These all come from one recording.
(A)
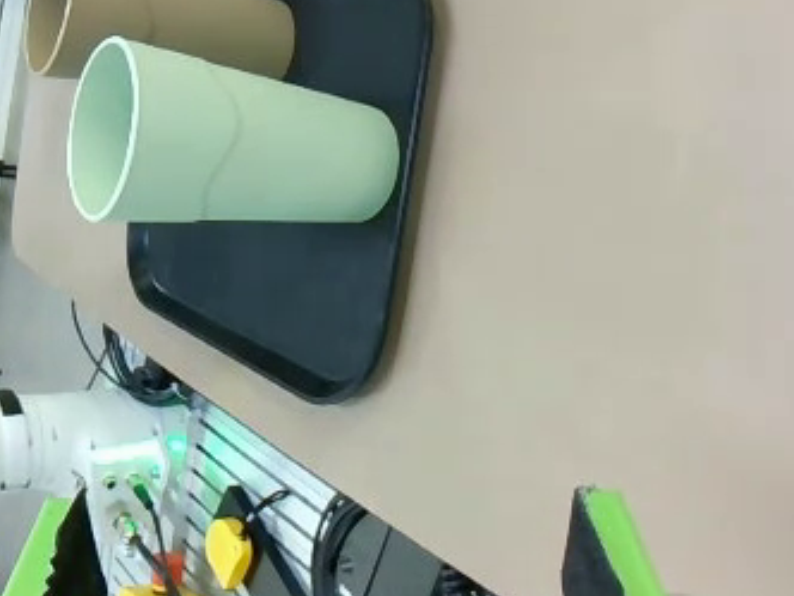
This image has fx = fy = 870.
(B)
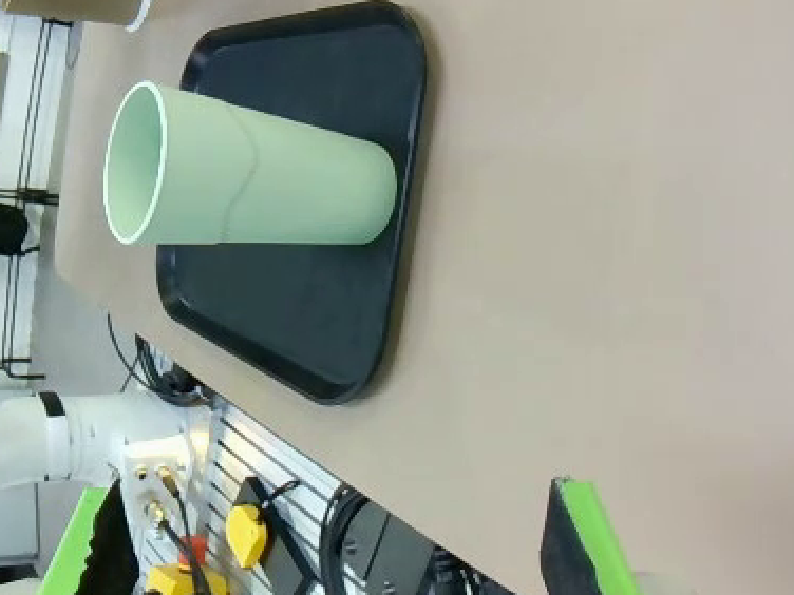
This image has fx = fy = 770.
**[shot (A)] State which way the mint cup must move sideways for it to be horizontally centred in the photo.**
right

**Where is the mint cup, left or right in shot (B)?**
left

